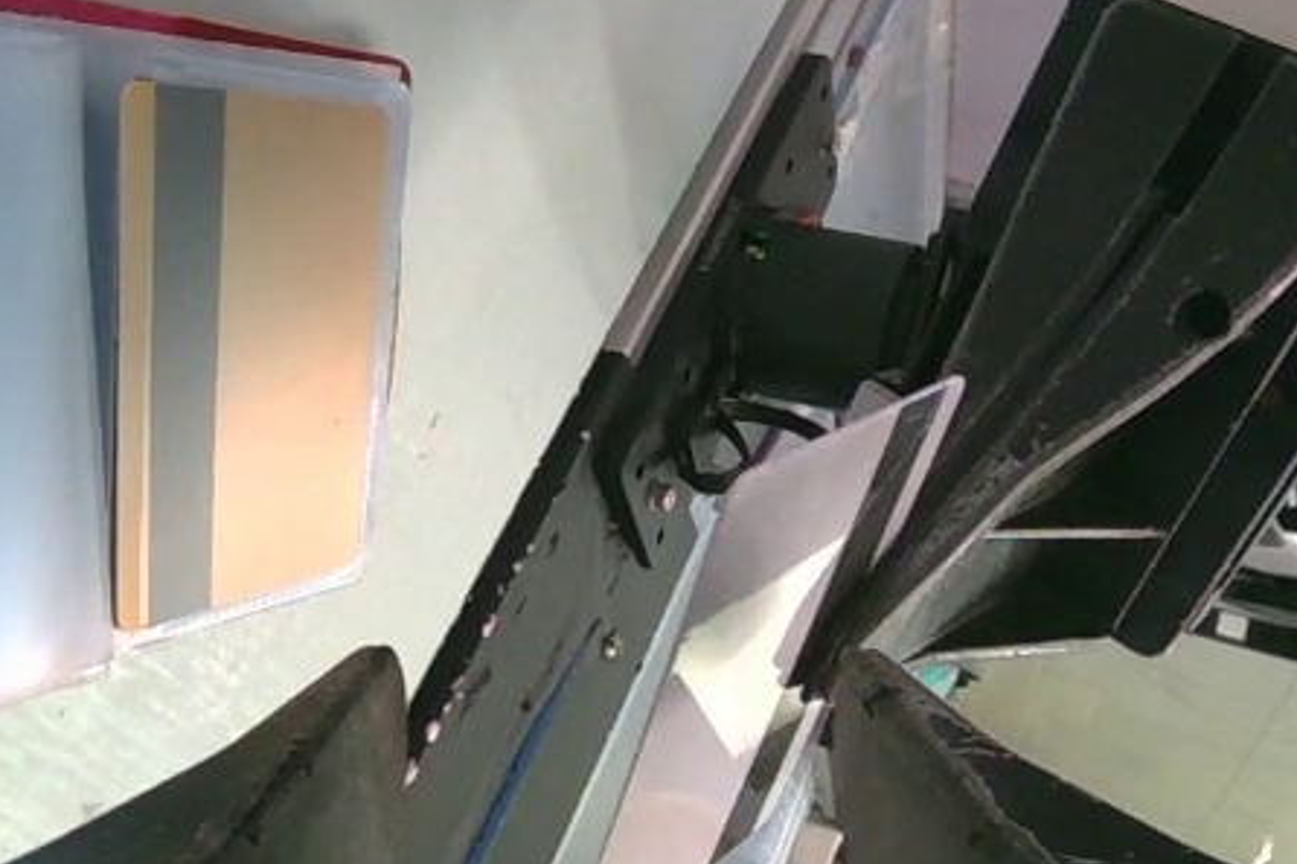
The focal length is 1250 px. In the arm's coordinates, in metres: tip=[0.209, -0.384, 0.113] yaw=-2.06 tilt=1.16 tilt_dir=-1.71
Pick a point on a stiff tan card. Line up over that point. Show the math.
Stiff tan card: pixel (248, 170)
Going straight down, the gripper lands at: (59, 512)
Error right in the picture ≈ 0.046 m
Error up in the picture ≈ 0.038 m
Picture right, in the arm's axes = (cos(yaw), sin(yaw)) = (cos(-2.06), sin(-2.06)) = (-0.470, -0.883)
Picture up, in the arm's axes = (-sin(yaw), cos(yaw)) = (0.883, -0.470)
Move = error right * picture right + error up * picture up = 0.046 * (-0.470, -0.883) + 0.038 * (0.883, -0.470) = (0.012, -0.058) m
New position = tip + move = (0.209, -0.384) + (0.012, -0.058) = (0.221, -0.442) m
Length of the move = sqrt(0.012^2 + (-0.058)^2) = 0.059 m
Lined up before moving (within 0.02 m)? 0.059 >= 0.02, so no
